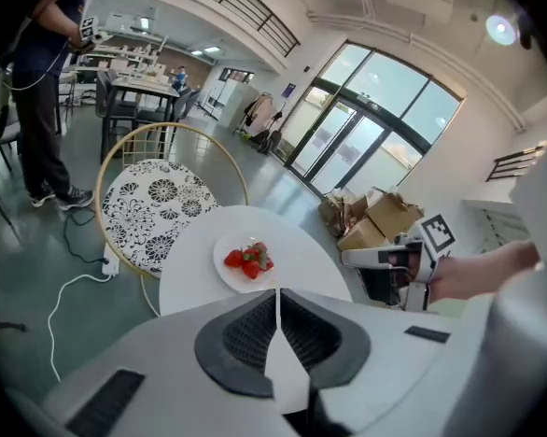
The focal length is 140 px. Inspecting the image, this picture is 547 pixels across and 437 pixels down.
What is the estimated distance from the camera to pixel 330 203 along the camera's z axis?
267.7cm

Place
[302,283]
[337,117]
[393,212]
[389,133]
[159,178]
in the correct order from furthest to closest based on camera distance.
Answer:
[337,117] → [389,133] → [393,212] → [159,178] → [302,283]

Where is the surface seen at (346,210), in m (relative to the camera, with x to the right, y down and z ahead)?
(1.345, -0.149, 2.425)

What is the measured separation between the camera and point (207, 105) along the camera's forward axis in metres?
4.065

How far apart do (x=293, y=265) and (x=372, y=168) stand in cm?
344.2

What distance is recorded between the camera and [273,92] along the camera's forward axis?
3313 mm

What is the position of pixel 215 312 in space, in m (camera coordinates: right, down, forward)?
(-0.033, 0.053, 0.068)

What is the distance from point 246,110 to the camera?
11.039ft

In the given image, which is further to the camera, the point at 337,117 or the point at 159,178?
the point at 337,117

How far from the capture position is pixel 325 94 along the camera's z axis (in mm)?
2928

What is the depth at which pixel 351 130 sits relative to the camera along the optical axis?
2.805 metres

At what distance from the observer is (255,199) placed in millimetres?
2117

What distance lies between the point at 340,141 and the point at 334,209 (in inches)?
71.91

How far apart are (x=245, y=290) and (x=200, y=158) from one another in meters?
2.400

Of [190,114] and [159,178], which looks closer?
[159,178]

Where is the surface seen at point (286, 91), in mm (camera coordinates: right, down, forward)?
(345, -3599, 3197)

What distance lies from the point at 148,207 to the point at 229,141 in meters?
3.372

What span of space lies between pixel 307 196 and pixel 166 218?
3.090 m

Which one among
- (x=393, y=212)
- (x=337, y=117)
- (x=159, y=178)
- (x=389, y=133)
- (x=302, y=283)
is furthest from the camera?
(x=337, y=117)

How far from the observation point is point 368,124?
2.558 m

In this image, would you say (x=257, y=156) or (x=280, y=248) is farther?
(x=257, y=156)

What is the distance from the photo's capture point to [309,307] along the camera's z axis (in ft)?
0.246

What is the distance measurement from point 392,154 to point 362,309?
3750 millimetres
